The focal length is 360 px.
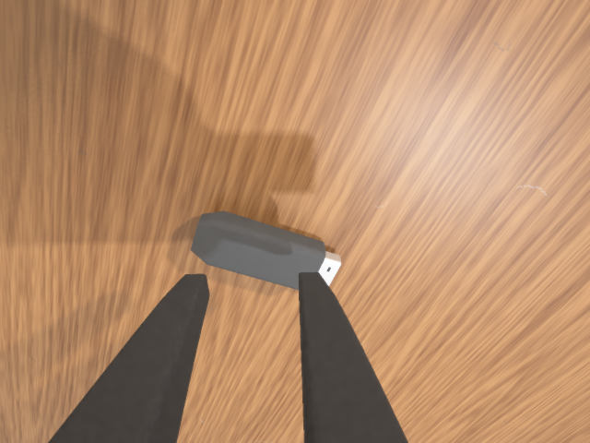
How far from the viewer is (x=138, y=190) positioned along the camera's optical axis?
0.343 ft

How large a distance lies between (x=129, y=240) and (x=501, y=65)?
11.5cm

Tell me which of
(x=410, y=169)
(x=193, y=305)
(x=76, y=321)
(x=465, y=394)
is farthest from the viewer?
(x=465, y=394)

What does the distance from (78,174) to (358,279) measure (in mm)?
92

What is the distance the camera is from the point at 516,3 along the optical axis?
8.1 cm

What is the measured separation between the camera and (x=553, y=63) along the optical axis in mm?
87

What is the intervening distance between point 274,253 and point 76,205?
61 mm

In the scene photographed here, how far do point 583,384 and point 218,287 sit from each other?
16.2 cm

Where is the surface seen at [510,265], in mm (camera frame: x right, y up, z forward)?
(72, -15, 120)

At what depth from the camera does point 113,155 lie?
0.10 m

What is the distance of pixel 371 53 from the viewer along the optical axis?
86 millimetres

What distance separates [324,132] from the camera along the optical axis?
0.315 feet

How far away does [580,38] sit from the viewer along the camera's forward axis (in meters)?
0.09

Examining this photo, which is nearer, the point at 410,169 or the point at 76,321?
the point at 410,169

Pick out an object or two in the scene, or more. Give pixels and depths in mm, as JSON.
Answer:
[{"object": "plug", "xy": [261, 249], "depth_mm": 106}]

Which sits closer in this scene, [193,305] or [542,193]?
[193,305]

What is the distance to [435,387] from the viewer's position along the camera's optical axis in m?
0.15

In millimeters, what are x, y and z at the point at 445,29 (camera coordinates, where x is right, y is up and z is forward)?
(35, 45, 83)
